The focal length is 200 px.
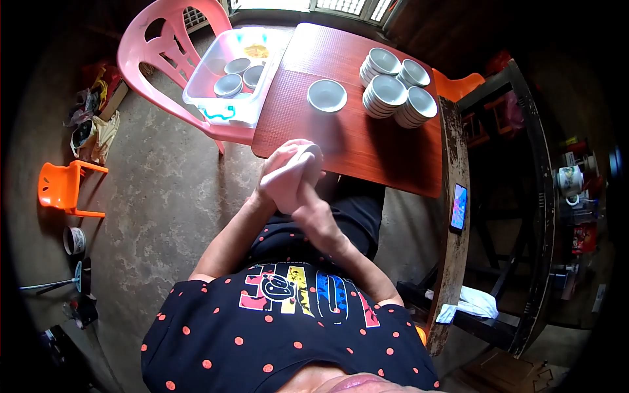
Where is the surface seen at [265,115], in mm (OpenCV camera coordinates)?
(-133, -215, 503)

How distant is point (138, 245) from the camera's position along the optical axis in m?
0.838

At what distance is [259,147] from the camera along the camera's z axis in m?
0.486

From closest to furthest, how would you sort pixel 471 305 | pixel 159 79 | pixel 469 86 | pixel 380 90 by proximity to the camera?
pixel 380 90, pixel 471 305, pixel 469 86, pixel 159 79

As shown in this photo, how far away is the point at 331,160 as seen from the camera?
51.1 centimetres

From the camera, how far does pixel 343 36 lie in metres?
0.566

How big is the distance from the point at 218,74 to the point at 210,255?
0.602m

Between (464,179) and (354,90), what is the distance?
21.05 inches

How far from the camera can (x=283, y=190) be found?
11.42 inches

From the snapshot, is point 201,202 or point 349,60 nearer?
point 349,60

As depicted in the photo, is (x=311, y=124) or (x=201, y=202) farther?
(x=201, y=202)

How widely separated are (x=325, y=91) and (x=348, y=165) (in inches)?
7.99

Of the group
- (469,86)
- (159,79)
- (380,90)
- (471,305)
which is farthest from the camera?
(159,79)

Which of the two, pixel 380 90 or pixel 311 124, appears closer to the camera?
pixel 380 90

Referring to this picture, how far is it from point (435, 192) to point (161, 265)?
136.8 centimetres

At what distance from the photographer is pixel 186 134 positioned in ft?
3.253

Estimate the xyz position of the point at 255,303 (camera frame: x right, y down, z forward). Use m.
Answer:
(-0.075, 0.136, 0.220)

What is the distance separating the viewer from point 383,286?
36.7cm

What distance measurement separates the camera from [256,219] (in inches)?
13.33

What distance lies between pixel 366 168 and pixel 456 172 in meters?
0.414

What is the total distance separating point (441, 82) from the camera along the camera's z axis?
97.5cm

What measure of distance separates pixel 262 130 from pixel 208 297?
0.413 m

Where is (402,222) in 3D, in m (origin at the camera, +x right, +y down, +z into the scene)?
(0.524, 0.161, 1.121)
